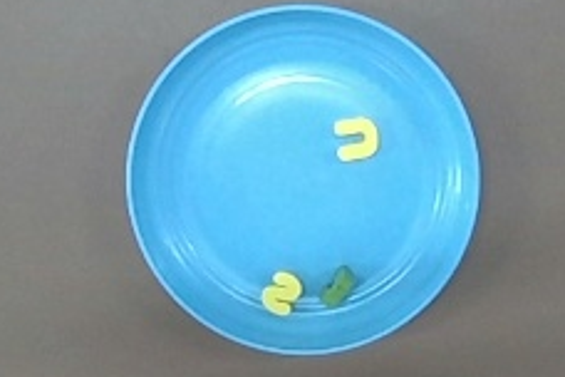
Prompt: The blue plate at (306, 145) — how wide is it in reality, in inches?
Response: 7.8 inches.

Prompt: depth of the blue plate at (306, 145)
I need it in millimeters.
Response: 554 millimeters.

